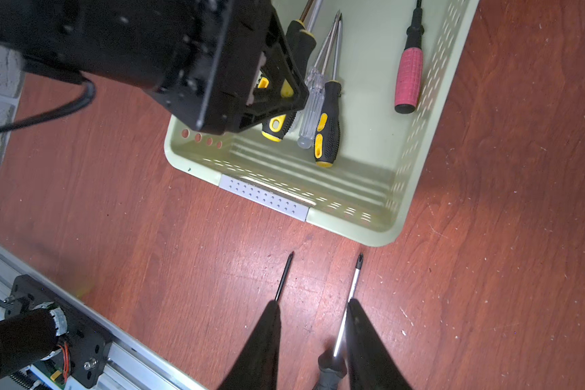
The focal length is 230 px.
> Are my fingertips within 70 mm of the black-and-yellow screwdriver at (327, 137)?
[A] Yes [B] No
[B]
